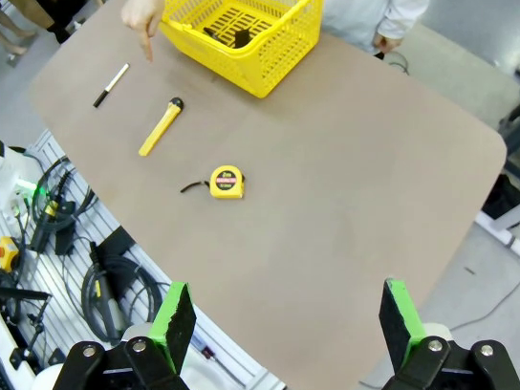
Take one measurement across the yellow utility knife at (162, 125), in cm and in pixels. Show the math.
Real span ~ 14.2 cm
Edges: (142, 156), (180, 99)
Apparent span = sqrt((180 - 142)**2 + (156 - 99)**2) = 69 px
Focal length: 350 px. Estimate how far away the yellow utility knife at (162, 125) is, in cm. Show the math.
Depth = focal length * real span / apparent span = 350 * 14.2 / 69 = 72.0 cm
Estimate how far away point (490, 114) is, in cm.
159.4
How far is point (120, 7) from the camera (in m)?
0.900
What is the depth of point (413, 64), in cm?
174.1
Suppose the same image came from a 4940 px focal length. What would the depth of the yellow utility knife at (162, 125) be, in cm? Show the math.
Depth = focal length * real span / apparent span = 4940 * 14.2 / 69 = 1016.6 cm
